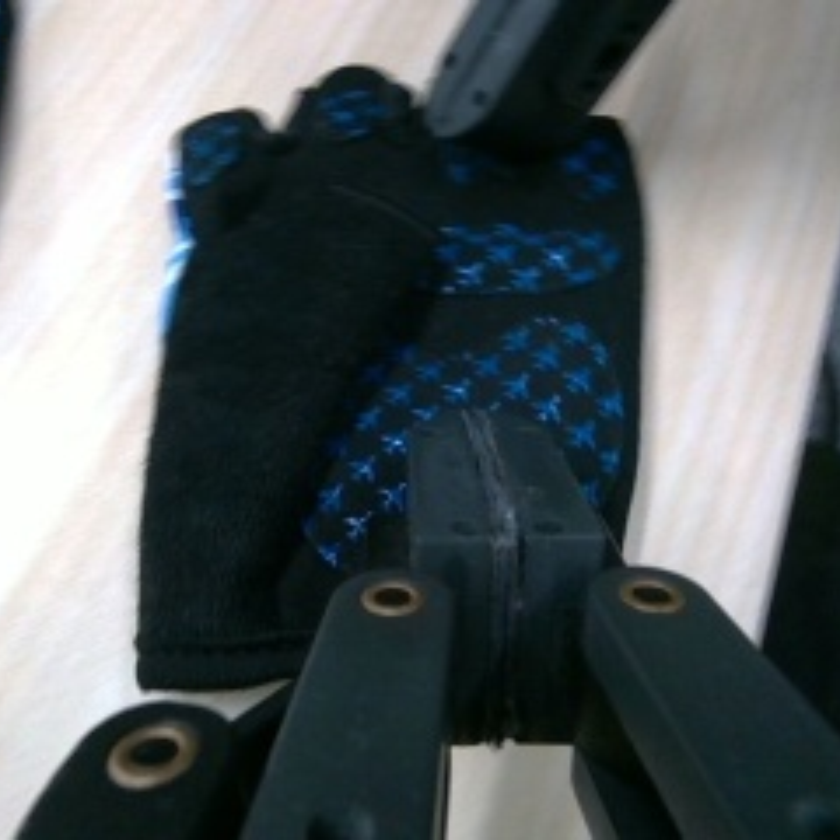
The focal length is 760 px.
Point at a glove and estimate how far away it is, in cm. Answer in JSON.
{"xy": [411, 285], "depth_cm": 12.4}
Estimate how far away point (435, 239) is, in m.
0.130
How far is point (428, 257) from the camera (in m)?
0.129
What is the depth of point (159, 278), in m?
0.148
